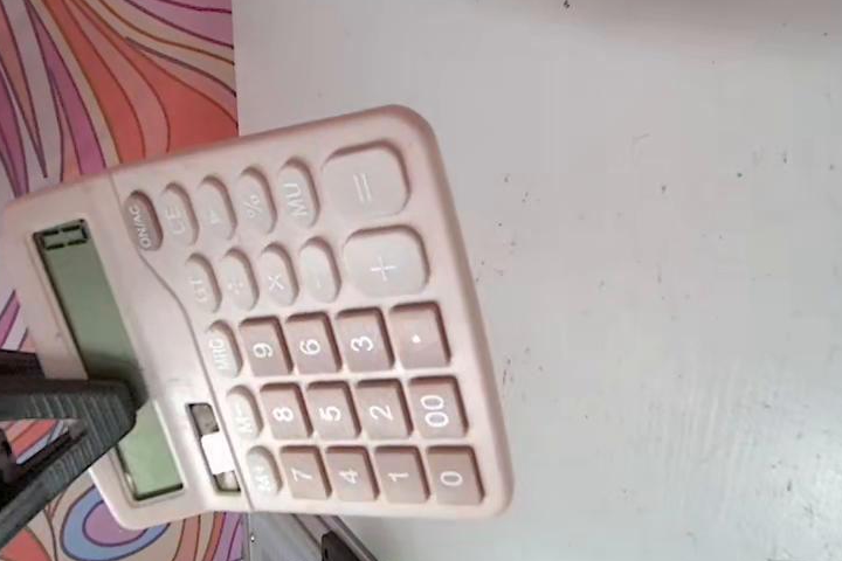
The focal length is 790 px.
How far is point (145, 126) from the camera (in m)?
0.76
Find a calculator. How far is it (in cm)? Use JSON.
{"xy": [244, 275], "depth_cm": 25.0}
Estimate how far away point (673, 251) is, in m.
0.35
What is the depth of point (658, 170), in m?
0.35
